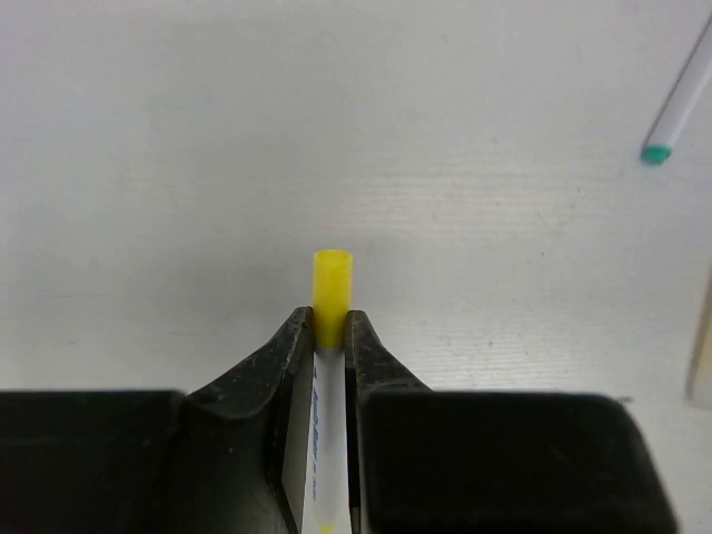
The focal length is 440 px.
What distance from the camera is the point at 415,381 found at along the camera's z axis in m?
0.087

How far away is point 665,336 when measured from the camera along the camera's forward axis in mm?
240

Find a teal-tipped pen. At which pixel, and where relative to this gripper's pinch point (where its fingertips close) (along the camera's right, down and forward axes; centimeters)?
[679,106], offset (18.1, -10.4, 7.9)

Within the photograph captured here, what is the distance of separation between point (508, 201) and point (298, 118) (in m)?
0.125

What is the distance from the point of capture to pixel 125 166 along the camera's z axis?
0.823ft

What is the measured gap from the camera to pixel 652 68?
0.228m

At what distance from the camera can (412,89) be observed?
0.237 meters

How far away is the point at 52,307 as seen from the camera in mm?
262

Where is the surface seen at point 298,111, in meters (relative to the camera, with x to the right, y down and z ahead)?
(-0.027, -0.088, 0.242)

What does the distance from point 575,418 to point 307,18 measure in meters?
0.256

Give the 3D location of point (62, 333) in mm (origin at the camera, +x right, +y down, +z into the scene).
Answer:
(-173, 38, 263)

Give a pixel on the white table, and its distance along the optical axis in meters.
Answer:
(224, 134), 0.246 meters

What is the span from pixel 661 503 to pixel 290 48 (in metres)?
0.256

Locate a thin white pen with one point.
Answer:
(317, 435)

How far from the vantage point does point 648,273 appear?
0.780 ft

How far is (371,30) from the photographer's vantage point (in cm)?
23.5

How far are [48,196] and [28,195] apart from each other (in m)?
0.013
